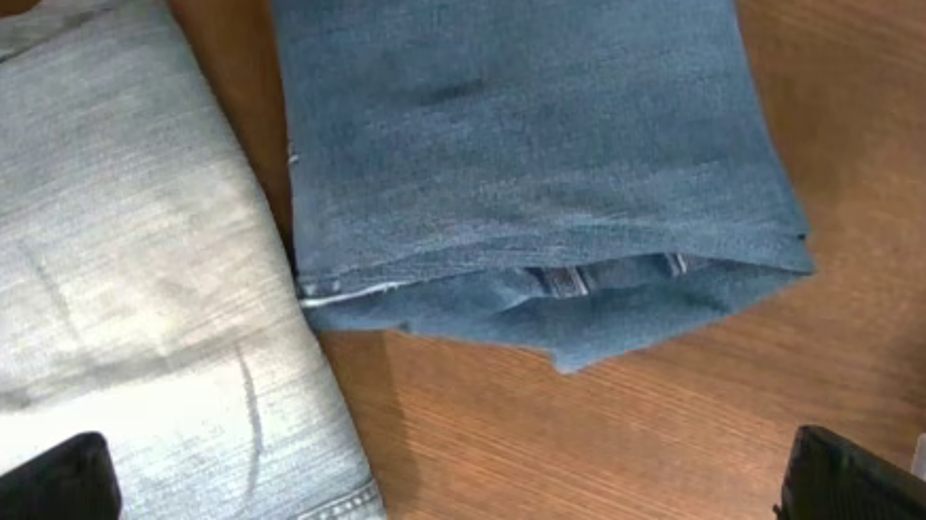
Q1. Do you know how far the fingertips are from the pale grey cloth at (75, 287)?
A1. 22.3cm

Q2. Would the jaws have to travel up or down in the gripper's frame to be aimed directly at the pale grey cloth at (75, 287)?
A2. down

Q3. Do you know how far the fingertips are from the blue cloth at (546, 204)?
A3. 15.9cm

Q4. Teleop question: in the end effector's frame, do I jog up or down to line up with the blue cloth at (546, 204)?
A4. down

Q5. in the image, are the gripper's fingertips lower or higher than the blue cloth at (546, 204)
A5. lower

